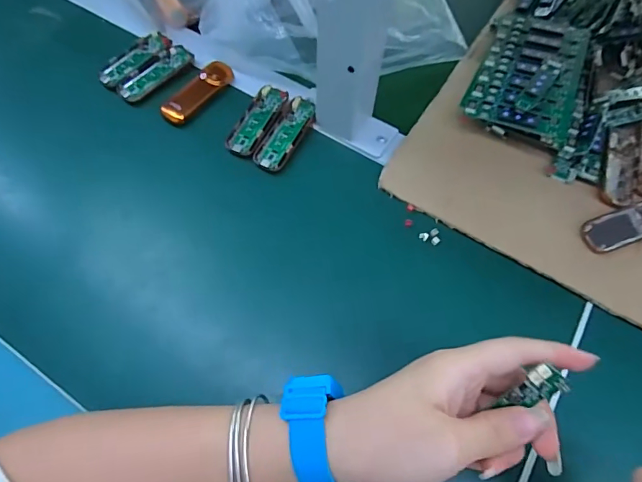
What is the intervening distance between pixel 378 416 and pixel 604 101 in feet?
1.204

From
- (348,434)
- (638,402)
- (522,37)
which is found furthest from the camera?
(522,37)

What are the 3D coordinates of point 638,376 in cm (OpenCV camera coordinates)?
(23.4, 10.0, 31.1)

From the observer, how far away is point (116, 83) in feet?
1.341

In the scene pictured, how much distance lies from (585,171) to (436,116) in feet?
0.451

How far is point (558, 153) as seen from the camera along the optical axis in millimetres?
377

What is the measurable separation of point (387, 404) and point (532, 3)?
47.5 cm

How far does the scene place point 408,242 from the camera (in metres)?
0.361

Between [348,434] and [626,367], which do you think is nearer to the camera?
[348,434]

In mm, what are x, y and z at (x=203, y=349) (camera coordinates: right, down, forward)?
(-276, 253, 978)

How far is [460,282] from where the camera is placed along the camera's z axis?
1.135ft

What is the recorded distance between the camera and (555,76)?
38.3 cm

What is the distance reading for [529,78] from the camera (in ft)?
1.269

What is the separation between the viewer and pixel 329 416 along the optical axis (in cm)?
21.3

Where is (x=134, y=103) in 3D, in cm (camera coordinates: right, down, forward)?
(-18.4, -13.5, 40.9)

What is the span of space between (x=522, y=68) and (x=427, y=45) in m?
0.105

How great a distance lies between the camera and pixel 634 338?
319mm

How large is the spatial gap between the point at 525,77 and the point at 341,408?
1.125 ft

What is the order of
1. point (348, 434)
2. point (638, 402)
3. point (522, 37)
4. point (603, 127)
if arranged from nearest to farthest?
1. point (348, 434)
2. point (638, 402)
3. point (603, 127)
4. point (522, 37)

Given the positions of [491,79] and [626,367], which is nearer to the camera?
[626,367]

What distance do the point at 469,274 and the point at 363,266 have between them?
102 millimetres

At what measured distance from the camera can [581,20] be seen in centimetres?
44.9

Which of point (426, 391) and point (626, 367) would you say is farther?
point (626, 367)
